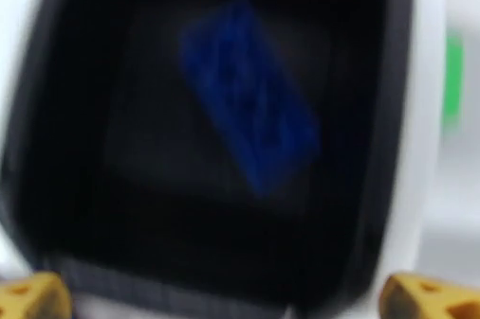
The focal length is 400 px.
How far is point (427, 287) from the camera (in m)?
0.078
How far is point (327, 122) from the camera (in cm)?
16.2
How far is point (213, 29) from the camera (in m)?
0.167
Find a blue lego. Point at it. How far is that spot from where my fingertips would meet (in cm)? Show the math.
Where the fingertips would meet: at (238, 301), depth ≈ 9.0 cm
Blue lego: at (264, 121), depth ≈ 16.2 cm
Forward = object depth - fingertip depth = 16.2 - 9.0 = 7.2 cm
Right of the fingertips ≈ 1.2 cm
Down from the fingertips ≈ -4.2 cm
Distance = √(forward² + right² + down²) = √(7.2² + 1.2² + (-4.2)²) = 8.4 cm
